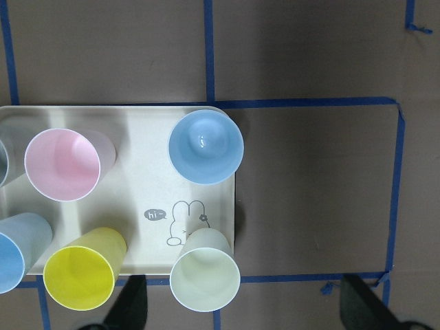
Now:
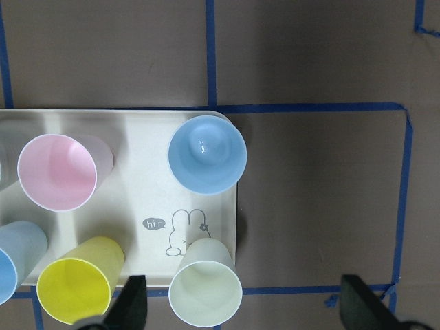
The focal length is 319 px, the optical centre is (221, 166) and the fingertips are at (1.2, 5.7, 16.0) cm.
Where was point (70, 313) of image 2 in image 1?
[74, 300]
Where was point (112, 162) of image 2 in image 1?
[114, 156]
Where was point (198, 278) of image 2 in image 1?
[198, 266]
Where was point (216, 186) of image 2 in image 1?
[215, 177]
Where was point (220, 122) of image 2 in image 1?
[218, 116]
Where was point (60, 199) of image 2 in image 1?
[64, 190]
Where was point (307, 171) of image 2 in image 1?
[302, 163]
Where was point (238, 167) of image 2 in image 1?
[236, 159]
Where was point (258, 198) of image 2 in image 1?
[256, 189]
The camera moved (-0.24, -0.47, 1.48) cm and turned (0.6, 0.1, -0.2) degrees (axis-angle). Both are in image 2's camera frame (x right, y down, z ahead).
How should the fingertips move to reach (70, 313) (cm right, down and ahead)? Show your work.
Same point in image 1: (74, 300)
Lens distortion: small
Corrected for the turn = (74, 300) rotated by (-0.6, -0.1, 0.2) degrees = (72, 304)
Parallax in y = 304 − 313 = -9 px, too small to triangulate
Depth by eye ≈ 34.0 cm
Right of the camera ≈ -16.2 cm
Down from the camera ≈ 15.8 cm
Offset = (right, down, depth) − fingertips = (-16.2, 15.8, 34.0) − (1.2, 5.7, 16.0) = (-17.4, 10.1, 18.0) cm
If I closed now, would that point be between the fingertips? no
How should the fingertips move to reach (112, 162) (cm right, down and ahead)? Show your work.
Same point in image 1: (114, 156)
Lens distortion: small
Corrected for the turn = (114, 156) rotated by (-0.6, -0.1, 0.2) degrees = (113, 159)
Parallax in y = 159 − 162 = -3 px, too small to triangulate
Depth by eye ≈ 38.0 cm
Right of the camera = (x − centre x) × depth ÷ focal length = (112 − 221) × 38.0 ÷ 319 = -13.0 cm
Down from the camera = (y − centre y) × depth ÷ focal length = (162 − 166) × 38.0 ÷ 319 = -0.5 cm
Offset = (right, down, depth) − fingertips = (-13.0, -0.5, 38.0) − (1.2, 5.7, 16.0) = (-14.2, -6.2, 22.0) cm
If I closed now, would that point be between the fingertips? no
